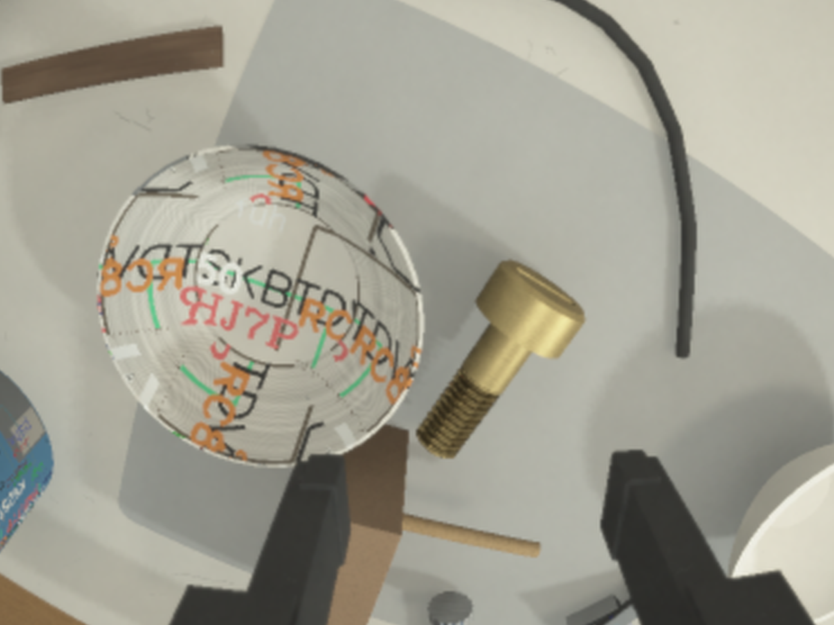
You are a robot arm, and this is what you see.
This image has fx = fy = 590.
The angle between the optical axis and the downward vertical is 21°.
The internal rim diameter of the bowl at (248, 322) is 0.115m.
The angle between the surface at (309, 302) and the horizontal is 0°.
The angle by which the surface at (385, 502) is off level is 90°.
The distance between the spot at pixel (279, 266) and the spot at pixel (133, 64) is 0.101m.
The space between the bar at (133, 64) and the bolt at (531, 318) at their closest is 0.128m.
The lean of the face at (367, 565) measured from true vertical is 90°.
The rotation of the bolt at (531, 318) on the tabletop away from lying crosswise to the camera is 60°.
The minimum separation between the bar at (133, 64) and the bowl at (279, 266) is 0.045m.
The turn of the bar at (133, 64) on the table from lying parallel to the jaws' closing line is 0°.
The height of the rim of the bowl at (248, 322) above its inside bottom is 0.036m.
